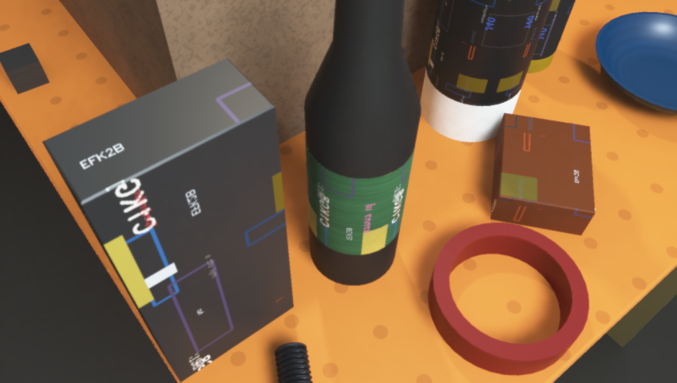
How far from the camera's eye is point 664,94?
20.00 inches

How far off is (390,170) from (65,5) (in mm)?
422

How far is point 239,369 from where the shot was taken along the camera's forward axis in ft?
1.183

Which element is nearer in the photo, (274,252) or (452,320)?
(274,252)

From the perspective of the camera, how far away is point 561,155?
43.0cm

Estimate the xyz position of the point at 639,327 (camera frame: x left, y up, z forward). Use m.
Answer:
(-0.651, -0.294, 1.282)

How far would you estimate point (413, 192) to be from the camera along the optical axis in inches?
17.50

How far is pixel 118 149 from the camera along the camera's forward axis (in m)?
0.225

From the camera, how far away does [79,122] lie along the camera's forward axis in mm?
482

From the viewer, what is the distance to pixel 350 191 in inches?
12.36

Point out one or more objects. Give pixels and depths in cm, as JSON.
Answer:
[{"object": "block", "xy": [23, 68], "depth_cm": 48.7}, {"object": "box", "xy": [188, 209], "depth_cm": 24.9}]

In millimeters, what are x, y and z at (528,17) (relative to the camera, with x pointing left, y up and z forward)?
(-124, 113, 385)

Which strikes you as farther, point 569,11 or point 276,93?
point 569,11

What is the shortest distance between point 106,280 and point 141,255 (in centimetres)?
129.9

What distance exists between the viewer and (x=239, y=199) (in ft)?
0.878

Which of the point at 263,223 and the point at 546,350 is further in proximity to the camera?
the point at 546,350

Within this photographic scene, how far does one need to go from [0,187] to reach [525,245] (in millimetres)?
1595

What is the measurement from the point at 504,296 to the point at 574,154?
12.1cm
